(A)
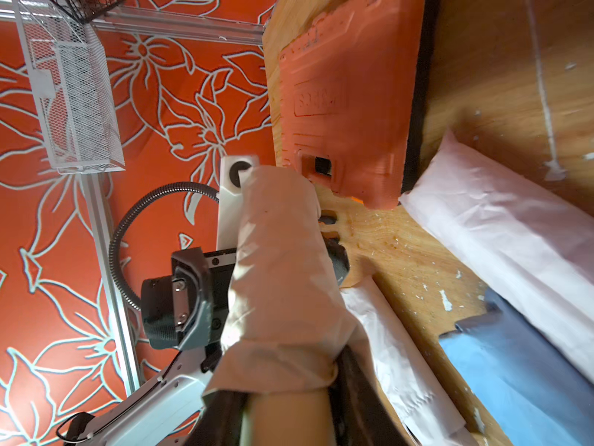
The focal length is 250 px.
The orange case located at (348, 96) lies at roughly 267 mm from the camera.
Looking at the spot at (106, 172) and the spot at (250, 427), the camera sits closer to the spot at (250, 427).
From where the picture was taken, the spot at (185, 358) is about 307 mm away.
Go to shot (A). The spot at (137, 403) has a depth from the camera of 305 mm.
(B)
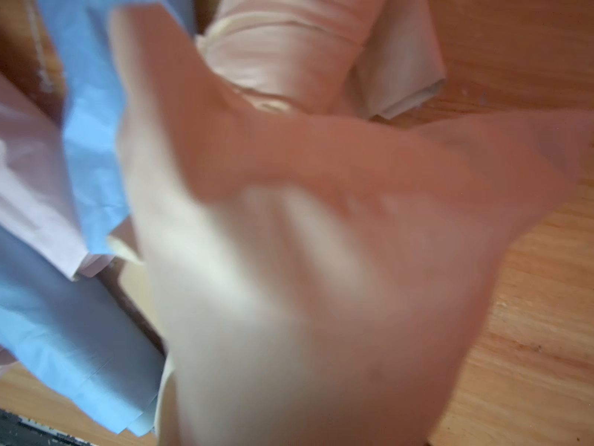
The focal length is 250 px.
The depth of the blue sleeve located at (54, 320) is 164 mm.
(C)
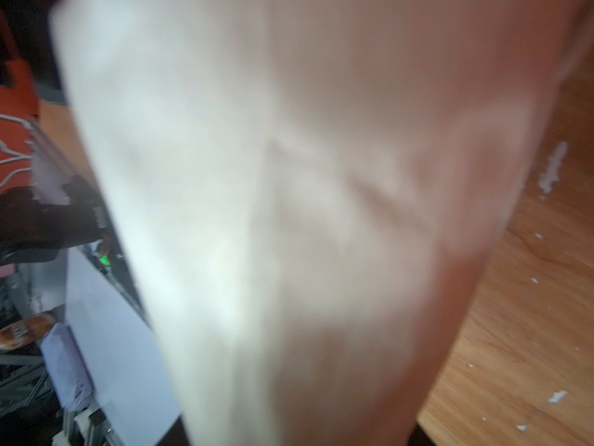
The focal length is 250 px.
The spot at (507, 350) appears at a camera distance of 177 mm.
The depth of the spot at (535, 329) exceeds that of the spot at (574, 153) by 24 mm.
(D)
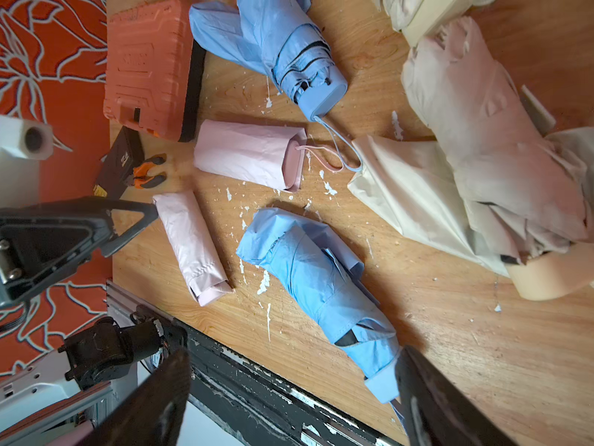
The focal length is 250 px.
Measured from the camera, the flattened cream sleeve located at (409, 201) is 215 mm away.
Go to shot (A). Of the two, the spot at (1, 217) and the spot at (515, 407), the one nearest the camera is the spot at (515, 407).
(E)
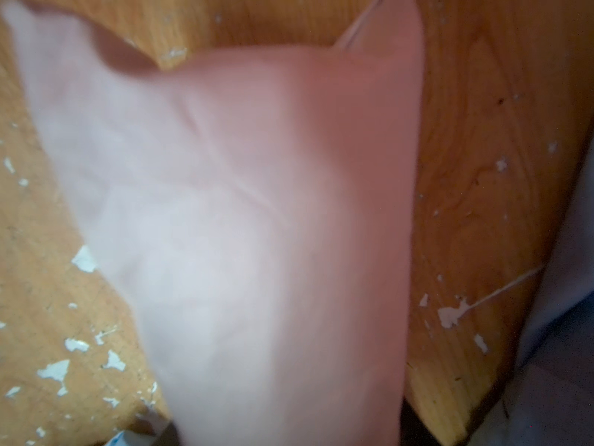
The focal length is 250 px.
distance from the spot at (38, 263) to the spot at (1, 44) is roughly 66 mm
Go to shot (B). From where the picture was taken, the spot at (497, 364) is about 170 mm away.
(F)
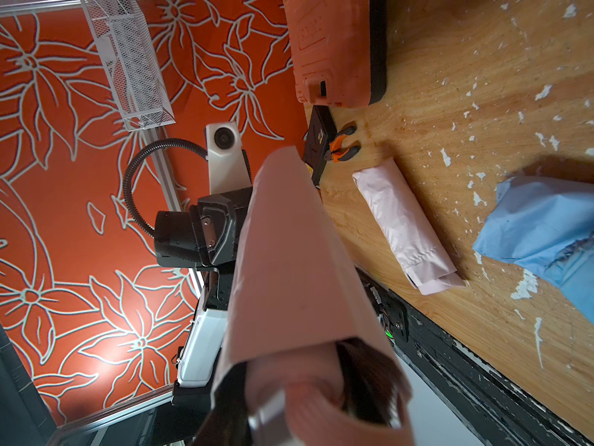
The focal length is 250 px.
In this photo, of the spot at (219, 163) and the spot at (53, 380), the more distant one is the spot at (53, 380).
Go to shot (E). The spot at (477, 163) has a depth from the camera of 89 mm.
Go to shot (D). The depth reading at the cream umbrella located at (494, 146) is 155 mm.
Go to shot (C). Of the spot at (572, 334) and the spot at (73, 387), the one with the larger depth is the spot at (73, 387).
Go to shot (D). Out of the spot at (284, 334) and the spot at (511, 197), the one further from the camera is the spot at (284, 334).
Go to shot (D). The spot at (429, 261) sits 231 mm from the camera.
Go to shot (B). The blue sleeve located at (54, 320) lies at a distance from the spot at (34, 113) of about 123 mm.
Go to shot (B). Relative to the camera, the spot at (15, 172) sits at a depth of 138 mm.
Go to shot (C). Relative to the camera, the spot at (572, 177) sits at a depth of 146 mm.
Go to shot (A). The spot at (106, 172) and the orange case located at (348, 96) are 571 mm apart.
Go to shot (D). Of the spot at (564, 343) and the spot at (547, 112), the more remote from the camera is the spot at (564, 343).
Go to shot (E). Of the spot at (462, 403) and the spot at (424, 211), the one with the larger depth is the spot at (462, 403).
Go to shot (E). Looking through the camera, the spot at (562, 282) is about 90 mm away.
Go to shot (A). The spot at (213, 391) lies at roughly 73 mm from the camera.
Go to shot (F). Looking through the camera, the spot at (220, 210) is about 256 mm away.
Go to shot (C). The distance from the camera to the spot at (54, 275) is 609 mm.
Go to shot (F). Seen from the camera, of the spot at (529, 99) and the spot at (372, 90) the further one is the spot at (372, 90).
